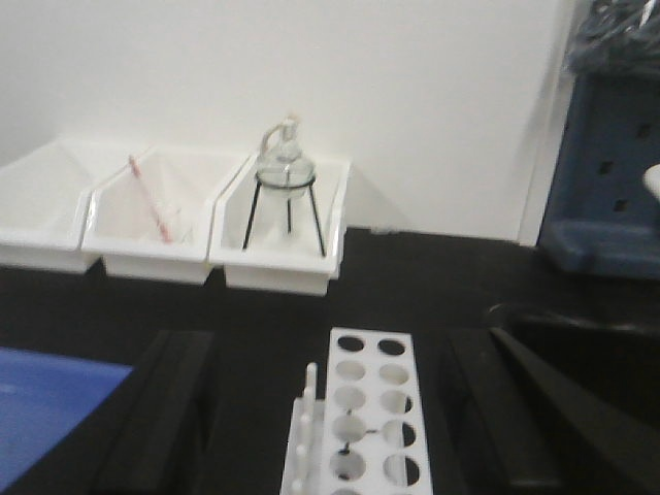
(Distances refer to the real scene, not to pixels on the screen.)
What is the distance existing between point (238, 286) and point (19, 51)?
49.1 cm

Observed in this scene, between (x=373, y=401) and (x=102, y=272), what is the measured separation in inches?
18.09

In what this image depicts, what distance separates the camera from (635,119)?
0.688 meters

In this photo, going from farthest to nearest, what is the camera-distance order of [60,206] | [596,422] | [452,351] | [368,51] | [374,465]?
[60,206], [368,51], [374,465], [452,351], [596,422]

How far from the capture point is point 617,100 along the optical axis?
67.9 centimetres

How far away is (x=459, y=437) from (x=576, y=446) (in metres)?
0.029

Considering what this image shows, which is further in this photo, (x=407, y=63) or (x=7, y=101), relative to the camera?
(x=7, y=101)

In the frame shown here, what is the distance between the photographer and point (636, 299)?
0.683m

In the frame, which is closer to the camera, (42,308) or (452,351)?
(452,351)

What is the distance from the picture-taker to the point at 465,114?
0.737 metres

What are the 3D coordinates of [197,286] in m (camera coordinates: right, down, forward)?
(-0.172, 0.069, 0.663)

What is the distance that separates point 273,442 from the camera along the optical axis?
1.499 feet

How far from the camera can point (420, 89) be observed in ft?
2.385

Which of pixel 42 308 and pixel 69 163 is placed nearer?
pixel 42 308

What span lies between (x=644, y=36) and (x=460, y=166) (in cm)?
27.8

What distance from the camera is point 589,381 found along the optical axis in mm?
556

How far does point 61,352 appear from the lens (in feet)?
1.797

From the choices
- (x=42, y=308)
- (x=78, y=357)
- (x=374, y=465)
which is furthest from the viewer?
(x=42, y=308)

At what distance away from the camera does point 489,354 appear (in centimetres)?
11.0

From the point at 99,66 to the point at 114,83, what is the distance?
30mm

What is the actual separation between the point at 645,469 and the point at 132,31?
31.60 inches

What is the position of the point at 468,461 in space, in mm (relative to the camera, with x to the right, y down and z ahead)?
(26, 43, 97)

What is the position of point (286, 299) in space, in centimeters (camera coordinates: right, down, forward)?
(-5.6, 8.4, 64.6)
